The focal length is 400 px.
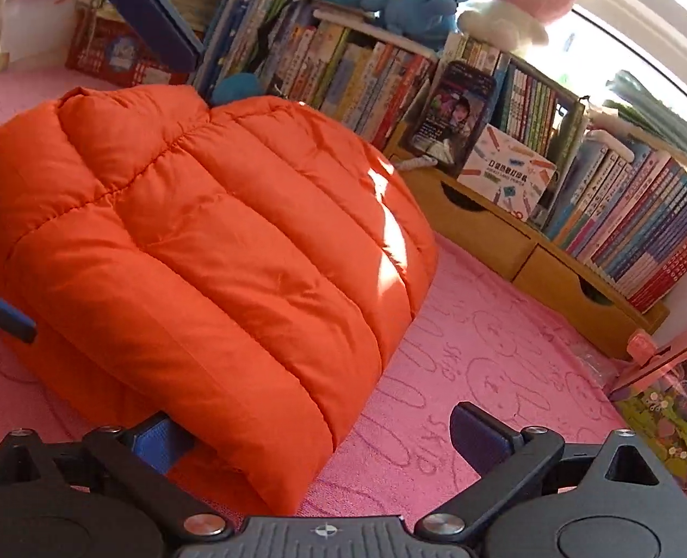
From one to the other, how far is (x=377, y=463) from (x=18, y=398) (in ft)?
0.65

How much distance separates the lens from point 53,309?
0.390ft

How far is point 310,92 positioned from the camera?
59.4 cm

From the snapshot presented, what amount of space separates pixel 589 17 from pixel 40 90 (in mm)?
947

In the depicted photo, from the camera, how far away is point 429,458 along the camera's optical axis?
9.19 inches

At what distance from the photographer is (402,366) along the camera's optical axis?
29.9cm

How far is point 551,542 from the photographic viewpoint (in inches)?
1.82

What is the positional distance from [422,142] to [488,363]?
328mm

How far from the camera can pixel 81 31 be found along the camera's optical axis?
605 mm

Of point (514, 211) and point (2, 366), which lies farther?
point (514, 211)

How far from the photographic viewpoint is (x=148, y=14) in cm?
9.6

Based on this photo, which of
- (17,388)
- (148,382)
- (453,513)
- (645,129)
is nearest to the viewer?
(453,513)

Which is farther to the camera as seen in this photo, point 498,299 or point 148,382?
point 498,299

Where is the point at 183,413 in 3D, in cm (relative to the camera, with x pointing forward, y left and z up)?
(11.8, 5.1, -4.2)

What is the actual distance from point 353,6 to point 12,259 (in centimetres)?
60.7

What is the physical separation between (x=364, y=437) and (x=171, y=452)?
0.14m

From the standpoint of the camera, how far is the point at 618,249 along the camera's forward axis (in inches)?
20.06

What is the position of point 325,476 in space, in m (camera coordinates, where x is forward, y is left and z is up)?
(0.194, 0.009, -0.102)

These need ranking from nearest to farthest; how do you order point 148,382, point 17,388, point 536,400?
point 148,382 < point 17,388 < point 536,400

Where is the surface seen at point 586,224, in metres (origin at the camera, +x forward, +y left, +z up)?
(0.502, -0.344, 0.083)

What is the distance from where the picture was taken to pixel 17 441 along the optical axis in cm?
6.5

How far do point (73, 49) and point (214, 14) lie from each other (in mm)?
356

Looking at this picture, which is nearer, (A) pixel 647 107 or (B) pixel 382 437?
(B) pixel 382 437
